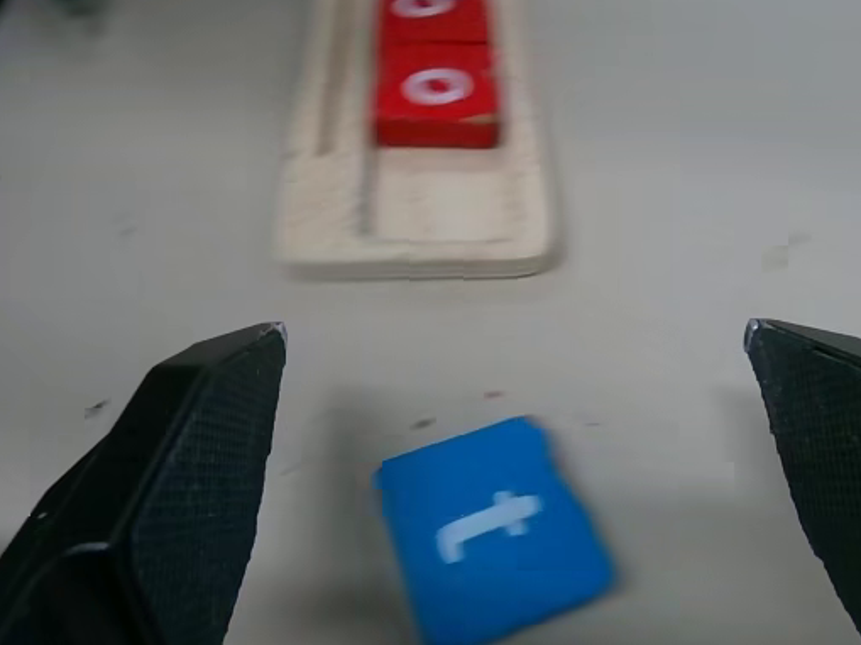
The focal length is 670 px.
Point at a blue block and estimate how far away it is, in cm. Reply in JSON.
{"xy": [499, 551], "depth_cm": 10.4}
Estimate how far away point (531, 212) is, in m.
0.150
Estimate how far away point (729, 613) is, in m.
0.101
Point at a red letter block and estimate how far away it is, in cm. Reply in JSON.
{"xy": [435, 87], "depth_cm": 16.4}
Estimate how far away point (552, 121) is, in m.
0.173
